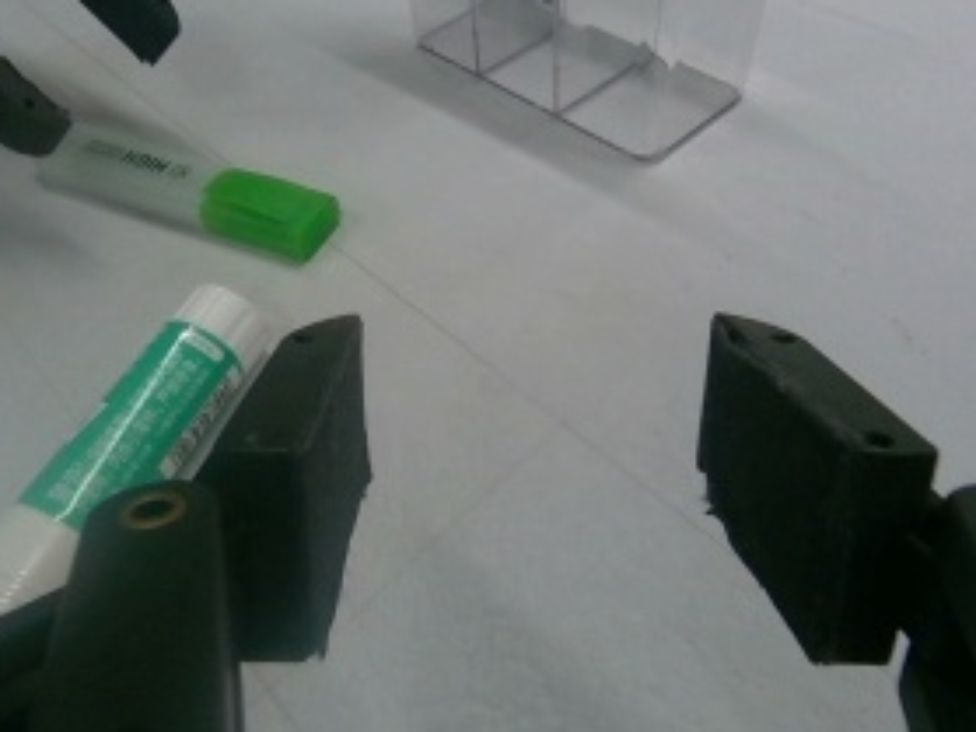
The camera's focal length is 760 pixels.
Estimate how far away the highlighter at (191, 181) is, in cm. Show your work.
True span ≈ 2.6 cm
Edges: (178, 227), (199, 156)
Span in the image = √((199 - 178)² + (227 - 156)²) = 74 px
Depth = focal length · true span / span in the image = 760 · 2.6 / 74 = 26.7 cm
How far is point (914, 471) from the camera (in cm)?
6.9
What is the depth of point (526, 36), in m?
0.265
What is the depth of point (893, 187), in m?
0.244
